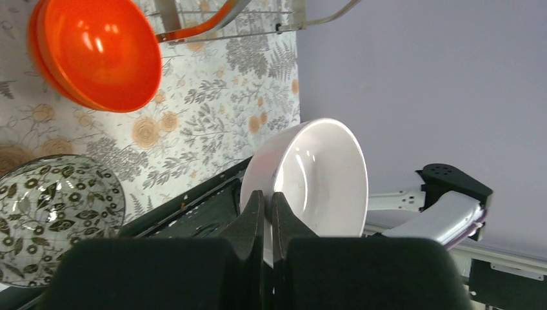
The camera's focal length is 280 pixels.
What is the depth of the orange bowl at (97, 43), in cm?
25.9
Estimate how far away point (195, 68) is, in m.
0.440
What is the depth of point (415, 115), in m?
0.718
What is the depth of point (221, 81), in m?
0.496
